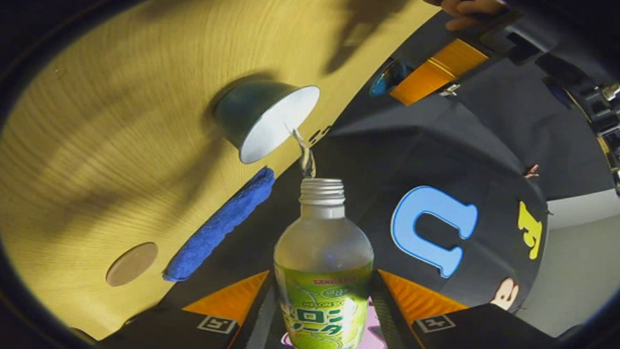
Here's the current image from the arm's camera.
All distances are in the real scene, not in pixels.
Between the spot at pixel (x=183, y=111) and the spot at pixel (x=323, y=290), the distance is 134 mm.
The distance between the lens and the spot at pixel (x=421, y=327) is 58 mm.
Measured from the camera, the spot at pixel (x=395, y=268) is 537 mm away.
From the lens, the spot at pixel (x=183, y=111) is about 105 mm away.
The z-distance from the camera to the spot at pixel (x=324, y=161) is 608 mm.
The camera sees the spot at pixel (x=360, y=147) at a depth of 593 mm.
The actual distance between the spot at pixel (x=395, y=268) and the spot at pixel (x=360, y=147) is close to 400 mm.
